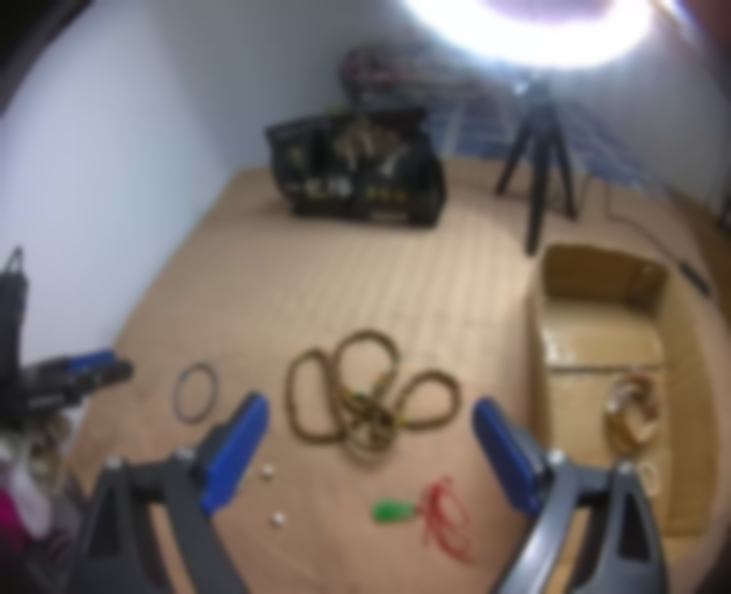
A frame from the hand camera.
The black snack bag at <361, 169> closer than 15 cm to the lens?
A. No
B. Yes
A
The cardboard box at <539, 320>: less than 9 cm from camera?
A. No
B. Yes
A
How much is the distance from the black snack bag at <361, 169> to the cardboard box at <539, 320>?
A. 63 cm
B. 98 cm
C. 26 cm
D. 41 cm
C
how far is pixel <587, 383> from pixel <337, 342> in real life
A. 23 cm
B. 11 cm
A
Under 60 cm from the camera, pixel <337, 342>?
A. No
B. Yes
B
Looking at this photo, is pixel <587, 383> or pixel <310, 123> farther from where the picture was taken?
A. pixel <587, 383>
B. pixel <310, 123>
B
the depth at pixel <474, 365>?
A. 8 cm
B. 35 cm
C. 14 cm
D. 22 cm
D
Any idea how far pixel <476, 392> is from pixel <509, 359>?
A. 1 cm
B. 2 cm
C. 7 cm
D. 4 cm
D
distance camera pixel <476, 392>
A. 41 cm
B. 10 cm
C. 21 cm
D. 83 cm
C
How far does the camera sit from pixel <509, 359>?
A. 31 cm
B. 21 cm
B
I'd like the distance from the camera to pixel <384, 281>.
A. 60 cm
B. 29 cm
B
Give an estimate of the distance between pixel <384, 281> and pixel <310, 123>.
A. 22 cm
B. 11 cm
A
